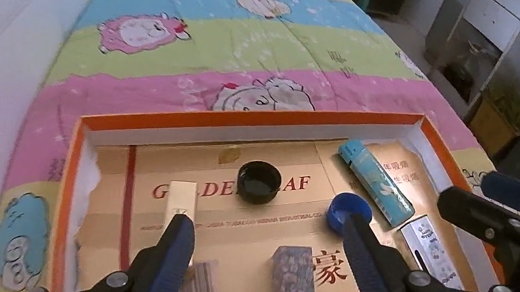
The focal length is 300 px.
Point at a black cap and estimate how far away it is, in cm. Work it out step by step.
Pixel: (258, 181)
Edges: (237, 178), (280, 187)
Size in pixels = √((280 − 237)² + (187 − 178)²) = 44 px
True size ≈ 3.0 cm
Depth = focal length × true size / size in pixels = 300 × 3.0 / 44 = 20.5 cm
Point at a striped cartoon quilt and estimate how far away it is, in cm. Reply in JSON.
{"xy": [254, 54], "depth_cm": 33.4}
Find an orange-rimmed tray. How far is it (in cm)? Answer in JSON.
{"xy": [249, 120], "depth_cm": 22.2}
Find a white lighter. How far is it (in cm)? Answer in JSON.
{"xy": [431, 249], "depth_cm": 18.4}
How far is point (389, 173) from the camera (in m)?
0.24
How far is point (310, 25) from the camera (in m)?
0.42
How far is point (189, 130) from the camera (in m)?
0.21
